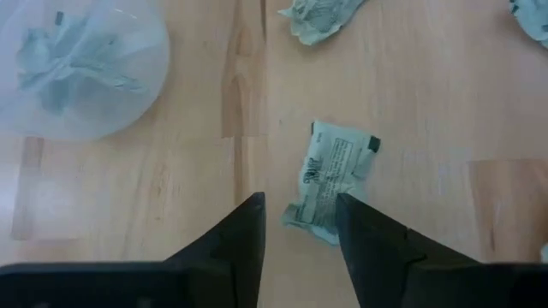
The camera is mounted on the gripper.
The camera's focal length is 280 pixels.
viewer distance to the spot at pixel 81,32: 0.139 m
distance camera to the spot at pixel 270,231: 0.122 m
the spot at pixel 406,95 ↔ the spot at pixel 270,231 distance: 0.087 m
depth reading for the spot at pixel 400,24: 0.132 m
